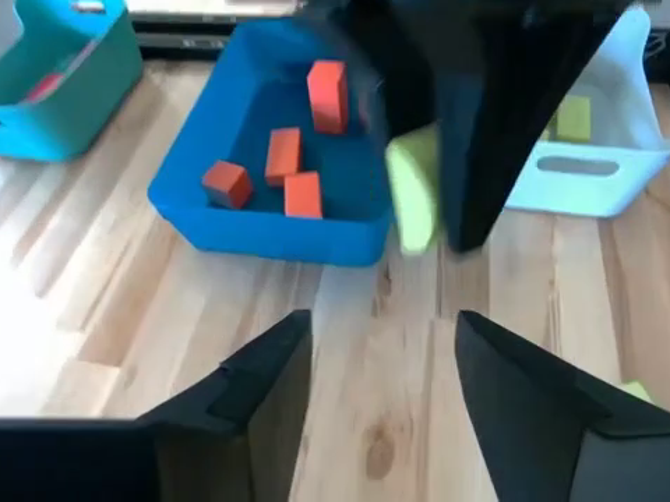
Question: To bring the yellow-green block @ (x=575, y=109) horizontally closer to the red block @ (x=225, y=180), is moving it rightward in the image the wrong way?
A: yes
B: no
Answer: A

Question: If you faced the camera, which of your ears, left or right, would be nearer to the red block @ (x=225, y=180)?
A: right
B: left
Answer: A

